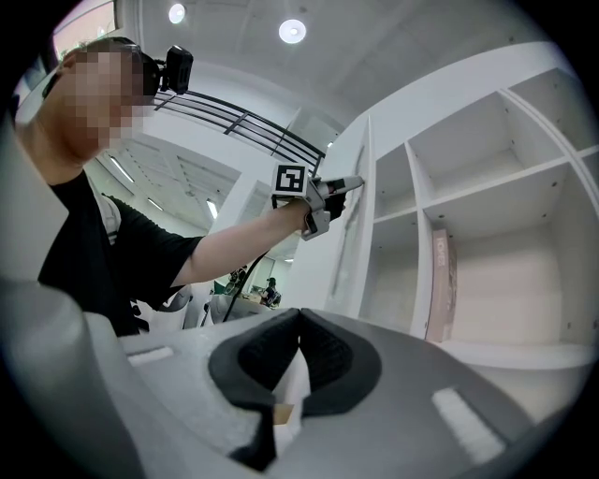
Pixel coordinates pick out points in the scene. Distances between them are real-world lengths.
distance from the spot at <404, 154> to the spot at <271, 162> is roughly 1.73 m
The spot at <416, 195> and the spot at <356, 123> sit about 2.17 m from each other.
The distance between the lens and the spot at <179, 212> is 4.58 m.
